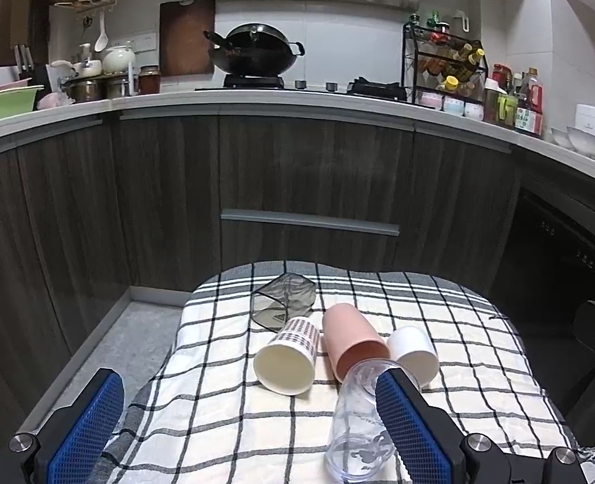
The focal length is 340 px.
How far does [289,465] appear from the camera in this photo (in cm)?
29.6

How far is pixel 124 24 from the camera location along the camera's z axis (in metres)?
1.31

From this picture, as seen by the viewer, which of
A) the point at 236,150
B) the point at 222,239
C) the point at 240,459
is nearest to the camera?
the point at 240,459

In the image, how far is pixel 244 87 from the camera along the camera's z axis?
1.16 metres

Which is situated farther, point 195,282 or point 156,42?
point 156,42

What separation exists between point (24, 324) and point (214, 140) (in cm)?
77.4

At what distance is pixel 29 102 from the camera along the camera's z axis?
34.27 inches

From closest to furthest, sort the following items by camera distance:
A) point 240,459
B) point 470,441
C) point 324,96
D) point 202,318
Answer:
1. point 470,441
2. point 240,459
3. point 202,318
4. point 324,96

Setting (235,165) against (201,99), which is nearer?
(201,99)

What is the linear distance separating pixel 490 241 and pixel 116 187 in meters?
1.34

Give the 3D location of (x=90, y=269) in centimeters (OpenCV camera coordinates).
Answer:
(-67.2, 7.8, 97.7)

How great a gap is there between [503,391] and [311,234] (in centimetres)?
81.6

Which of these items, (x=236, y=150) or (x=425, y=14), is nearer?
(x=236, y=150)

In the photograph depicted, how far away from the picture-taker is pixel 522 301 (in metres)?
0.93

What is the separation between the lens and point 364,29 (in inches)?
52.87

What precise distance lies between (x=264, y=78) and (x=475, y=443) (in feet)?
4.22

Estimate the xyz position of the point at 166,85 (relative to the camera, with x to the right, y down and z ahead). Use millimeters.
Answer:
(-599, -771, 1455)

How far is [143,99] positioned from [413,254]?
1.03 m

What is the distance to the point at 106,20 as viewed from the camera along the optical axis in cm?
127.8

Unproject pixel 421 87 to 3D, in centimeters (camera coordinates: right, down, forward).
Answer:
(51.4, -62.3, 122.6)

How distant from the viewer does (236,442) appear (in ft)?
1.03

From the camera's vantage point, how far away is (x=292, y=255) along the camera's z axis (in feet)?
3.86

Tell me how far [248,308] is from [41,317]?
635 mm
